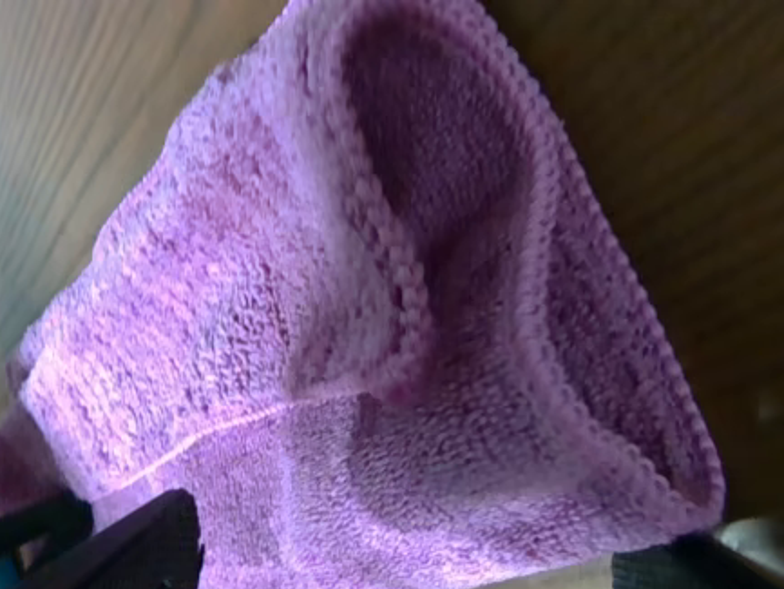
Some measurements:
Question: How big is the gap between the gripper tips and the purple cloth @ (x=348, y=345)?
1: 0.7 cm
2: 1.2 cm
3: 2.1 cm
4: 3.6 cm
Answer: 4

